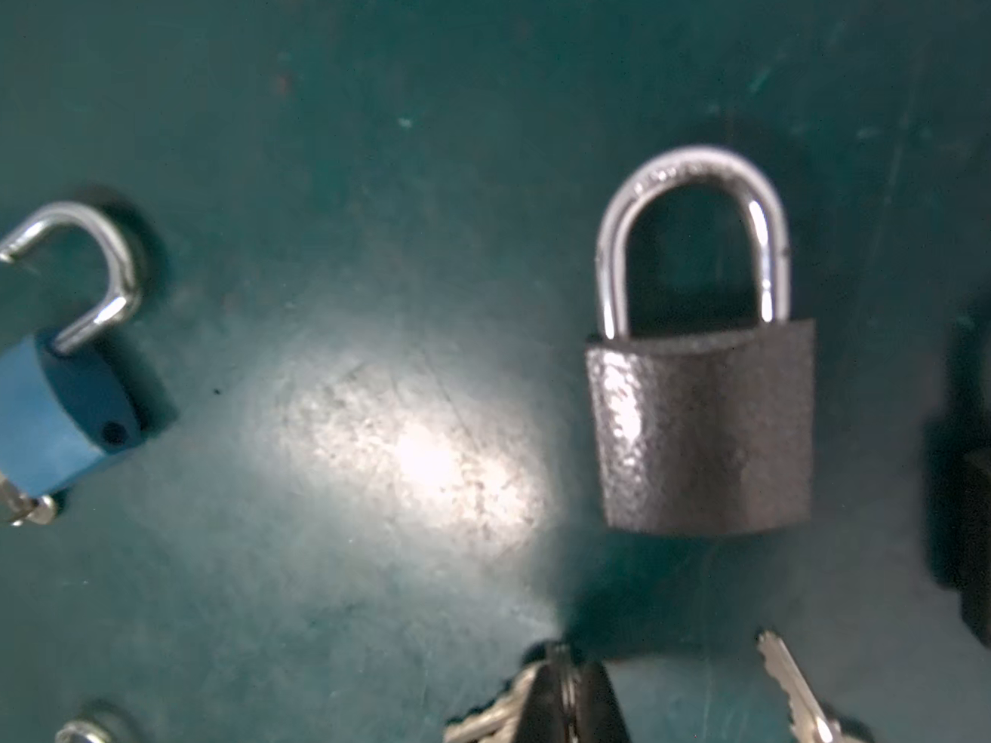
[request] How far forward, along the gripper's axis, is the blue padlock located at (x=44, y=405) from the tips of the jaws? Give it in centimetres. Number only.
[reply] 2
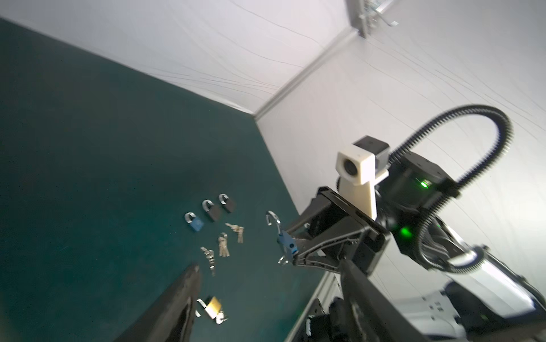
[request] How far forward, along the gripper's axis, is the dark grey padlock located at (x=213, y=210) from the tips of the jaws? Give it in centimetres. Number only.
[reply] 31
